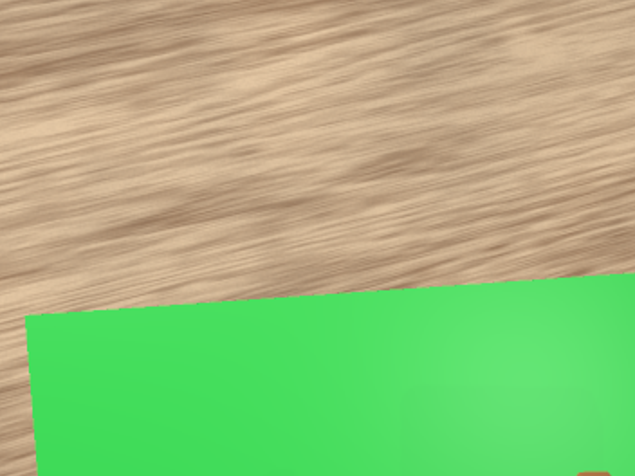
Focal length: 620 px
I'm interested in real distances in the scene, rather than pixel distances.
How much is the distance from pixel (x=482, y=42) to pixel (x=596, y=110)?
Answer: 3.9 cm
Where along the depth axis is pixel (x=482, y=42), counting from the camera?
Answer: 17.5 cm
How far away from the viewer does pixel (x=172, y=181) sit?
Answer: 17.9 cm
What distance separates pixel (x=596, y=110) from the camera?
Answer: 17.1 cm
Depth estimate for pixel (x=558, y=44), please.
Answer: 17.3 cm
